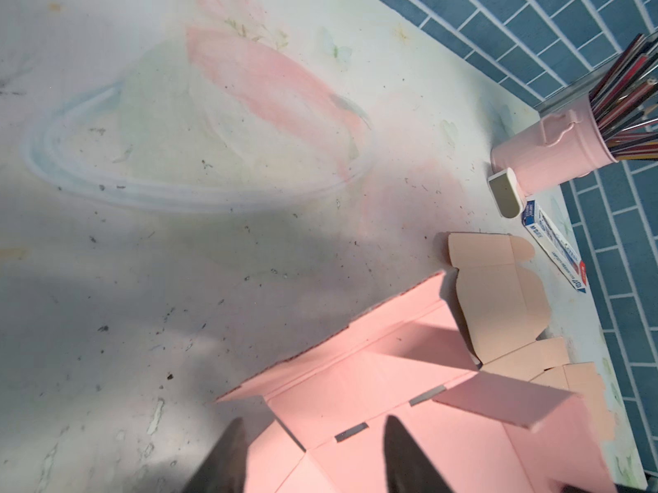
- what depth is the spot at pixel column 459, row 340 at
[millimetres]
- About 131 millimetres.
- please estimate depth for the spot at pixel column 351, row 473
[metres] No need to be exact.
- About 0.16 metres.
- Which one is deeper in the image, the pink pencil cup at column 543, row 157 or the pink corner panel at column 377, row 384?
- The pink pencil cup.
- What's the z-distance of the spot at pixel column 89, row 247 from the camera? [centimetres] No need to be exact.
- About 14 centimetres.
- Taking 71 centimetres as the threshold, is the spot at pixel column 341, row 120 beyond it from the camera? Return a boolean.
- False
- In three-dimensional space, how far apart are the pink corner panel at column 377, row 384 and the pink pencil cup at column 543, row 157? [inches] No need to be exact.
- About 17 inches.
